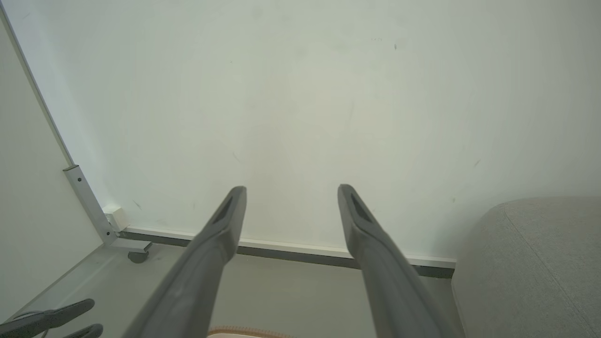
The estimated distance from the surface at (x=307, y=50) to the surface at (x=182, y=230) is 28.7 in.
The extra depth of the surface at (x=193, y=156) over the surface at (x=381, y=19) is 9.9 in.
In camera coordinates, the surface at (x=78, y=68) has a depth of 24.7 in.
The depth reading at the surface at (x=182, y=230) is 32.4 in.
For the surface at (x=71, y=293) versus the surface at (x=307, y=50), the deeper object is the surface at (x=71, y=293).
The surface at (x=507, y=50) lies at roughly 15.0 in from the camera.
